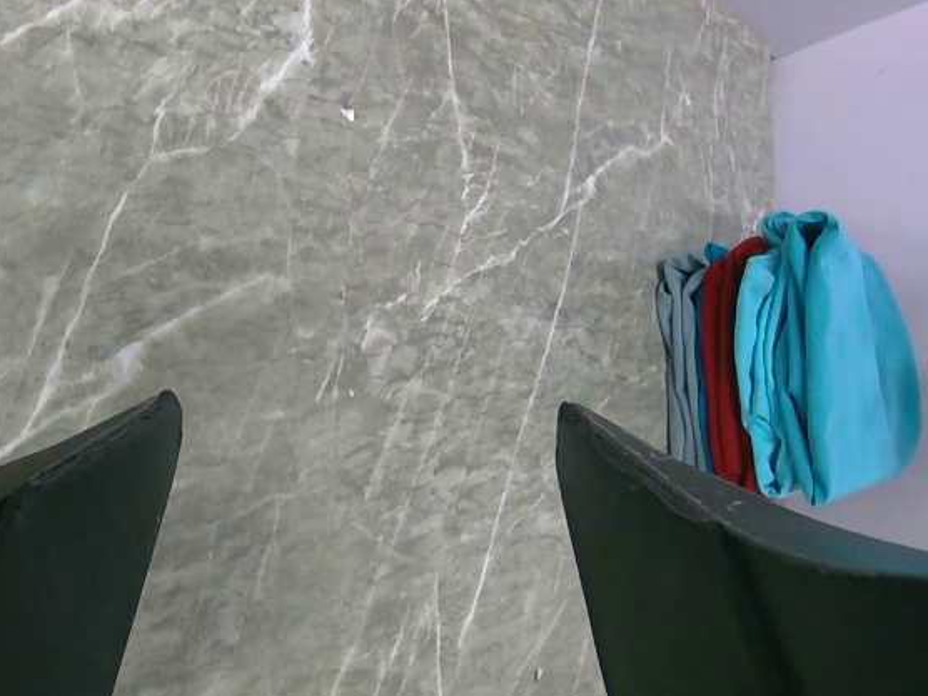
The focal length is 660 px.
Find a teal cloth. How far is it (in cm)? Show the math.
Pixel: (825, 366)
Endpoints: (804, 214), (844, 495)
Size in the image = √((844 − 804)² + (495 − 214)²) = 284 px
Actual size ≈ 21.0 cm
Distance = focal length × actual size / size in the image = 660 × 21.0 / 284 = 48.8 cm
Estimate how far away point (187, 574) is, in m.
0.298
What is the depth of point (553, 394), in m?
0.471
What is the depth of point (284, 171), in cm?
34.4
